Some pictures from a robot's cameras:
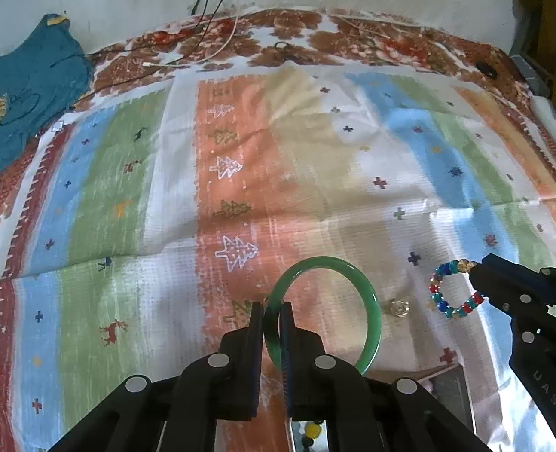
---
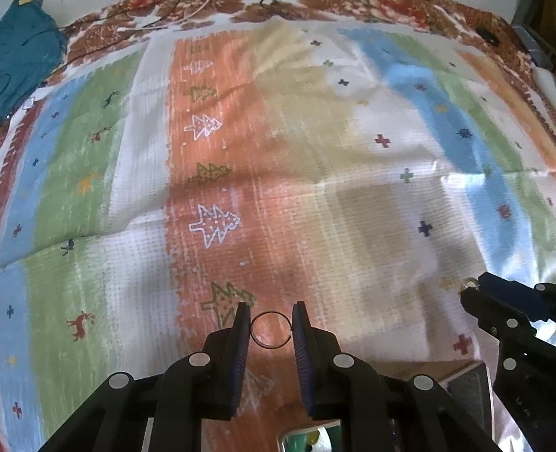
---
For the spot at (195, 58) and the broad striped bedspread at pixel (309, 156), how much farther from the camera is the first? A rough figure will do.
9 centimeters
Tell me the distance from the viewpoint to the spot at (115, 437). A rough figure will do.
3 centimeters
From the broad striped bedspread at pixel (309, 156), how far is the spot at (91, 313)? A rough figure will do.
25 centimeters
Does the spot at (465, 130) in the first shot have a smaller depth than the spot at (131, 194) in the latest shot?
no
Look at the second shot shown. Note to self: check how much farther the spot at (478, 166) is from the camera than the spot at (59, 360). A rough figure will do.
10 centimeters
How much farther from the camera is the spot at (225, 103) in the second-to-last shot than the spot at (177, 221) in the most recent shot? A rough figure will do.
20 centimeters
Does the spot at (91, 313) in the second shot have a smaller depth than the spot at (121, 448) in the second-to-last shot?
no
